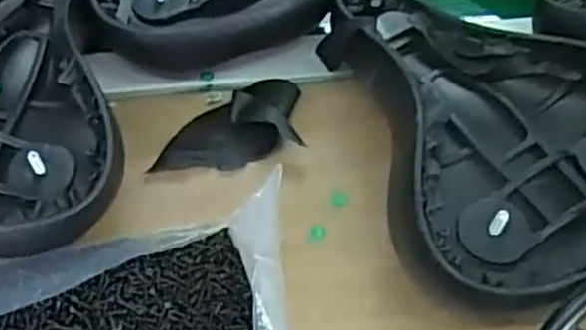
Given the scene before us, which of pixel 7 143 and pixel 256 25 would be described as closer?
pixel 7 143

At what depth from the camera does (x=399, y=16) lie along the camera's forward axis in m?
0.505

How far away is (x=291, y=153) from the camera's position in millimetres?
497

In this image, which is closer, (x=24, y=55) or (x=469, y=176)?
(x=469, y=176)

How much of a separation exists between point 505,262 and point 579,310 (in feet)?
0.228

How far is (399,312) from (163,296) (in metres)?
0.141

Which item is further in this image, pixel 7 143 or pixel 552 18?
pixel 552 18

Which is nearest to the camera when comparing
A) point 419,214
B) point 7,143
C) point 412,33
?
point 419,214

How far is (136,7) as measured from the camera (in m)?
0.509

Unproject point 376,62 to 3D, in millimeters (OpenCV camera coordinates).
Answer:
(52, -64, 481)

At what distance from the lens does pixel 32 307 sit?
420 millimetres

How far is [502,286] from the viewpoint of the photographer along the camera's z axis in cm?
40.0

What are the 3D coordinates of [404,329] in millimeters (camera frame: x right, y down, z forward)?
(66, 97, 443)

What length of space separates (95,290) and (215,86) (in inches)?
7.02

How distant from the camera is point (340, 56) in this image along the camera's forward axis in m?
0.517

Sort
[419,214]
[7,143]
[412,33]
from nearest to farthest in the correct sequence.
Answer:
[419,214], [7,143], [412,33]

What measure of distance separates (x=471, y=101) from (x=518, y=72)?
0.033m

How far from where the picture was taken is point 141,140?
0.511 m

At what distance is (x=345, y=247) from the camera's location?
471 mm

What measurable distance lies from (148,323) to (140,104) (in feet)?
0.563

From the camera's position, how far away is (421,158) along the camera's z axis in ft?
1.340

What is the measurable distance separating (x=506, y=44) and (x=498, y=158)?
7.2 centimetres

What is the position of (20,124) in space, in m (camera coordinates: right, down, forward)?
(-0.168, -0.025, 0.454)
